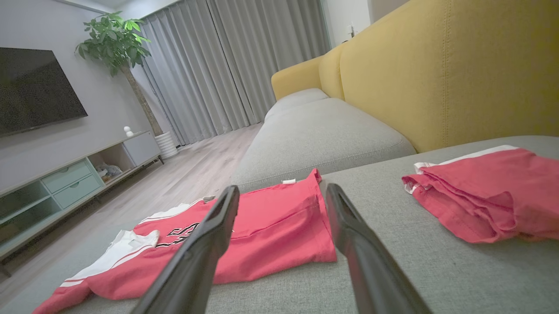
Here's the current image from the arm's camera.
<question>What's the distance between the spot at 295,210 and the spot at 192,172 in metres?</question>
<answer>about 2.1 m</answer>
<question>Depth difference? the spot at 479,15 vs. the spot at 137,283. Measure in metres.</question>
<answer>about 0.1 m</answer>
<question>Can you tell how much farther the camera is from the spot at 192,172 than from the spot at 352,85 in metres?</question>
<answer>about 1.0 m</answer>
